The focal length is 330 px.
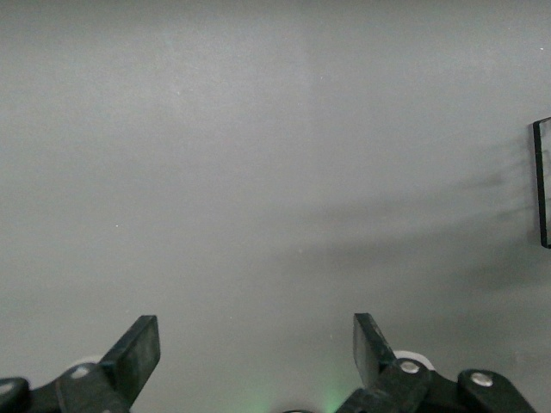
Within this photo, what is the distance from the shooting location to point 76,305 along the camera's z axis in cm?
61.8

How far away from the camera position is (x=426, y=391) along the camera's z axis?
0.317 feet

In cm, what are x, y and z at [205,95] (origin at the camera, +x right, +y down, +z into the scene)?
(-11.7, -18.5, 53.7)

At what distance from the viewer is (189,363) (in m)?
0.65

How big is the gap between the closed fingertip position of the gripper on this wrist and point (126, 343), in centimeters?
6.3

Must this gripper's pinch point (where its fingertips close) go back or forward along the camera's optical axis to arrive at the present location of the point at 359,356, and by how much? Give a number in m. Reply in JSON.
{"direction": "back", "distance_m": 0.023}

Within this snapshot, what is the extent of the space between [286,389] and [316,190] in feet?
1.32

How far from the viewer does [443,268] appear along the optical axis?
1.984ft

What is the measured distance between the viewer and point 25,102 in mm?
537

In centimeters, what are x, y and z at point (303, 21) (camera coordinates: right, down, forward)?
(3.9, -29.2, 51.4)

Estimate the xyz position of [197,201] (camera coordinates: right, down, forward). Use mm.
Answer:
(-139, -15, 575)

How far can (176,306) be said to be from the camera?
0.62m

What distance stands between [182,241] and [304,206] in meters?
0.22

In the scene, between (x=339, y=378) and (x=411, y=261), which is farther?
(x=339, y=378)

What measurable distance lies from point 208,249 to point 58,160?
0.966 ft

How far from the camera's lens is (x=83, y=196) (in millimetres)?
572

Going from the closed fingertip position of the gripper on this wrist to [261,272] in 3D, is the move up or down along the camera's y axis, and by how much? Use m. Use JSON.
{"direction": "down", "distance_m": 0.050}

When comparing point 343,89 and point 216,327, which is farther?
point 216,327

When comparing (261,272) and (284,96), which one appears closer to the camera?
(284,96)

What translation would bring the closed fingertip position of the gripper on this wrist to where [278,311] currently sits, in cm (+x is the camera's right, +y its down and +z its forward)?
(1.1, 12.6, 45.7)

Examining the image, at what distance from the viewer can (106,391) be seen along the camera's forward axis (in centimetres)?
9.4

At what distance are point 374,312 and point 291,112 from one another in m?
0.39

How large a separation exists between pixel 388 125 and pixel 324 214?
18.3cm

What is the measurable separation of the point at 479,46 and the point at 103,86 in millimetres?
602

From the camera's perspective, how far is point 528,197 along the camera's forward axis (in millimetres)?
576
